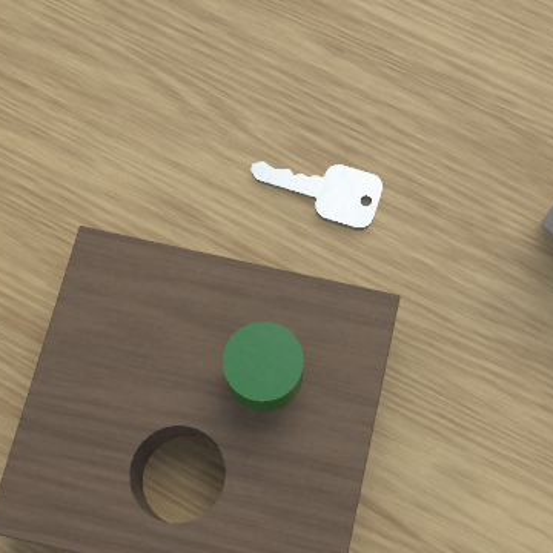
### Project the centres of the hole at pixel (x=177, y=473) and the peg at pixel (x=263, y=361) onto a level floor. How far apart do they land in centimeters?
4cm

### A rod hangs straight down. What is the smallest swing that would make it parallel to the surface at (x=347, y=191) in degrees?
90 degrees

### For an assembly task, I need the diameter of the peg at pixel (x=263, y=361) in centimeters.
2cm

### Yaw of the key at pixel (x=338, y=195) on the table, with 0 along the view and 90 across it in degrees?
68 degrees

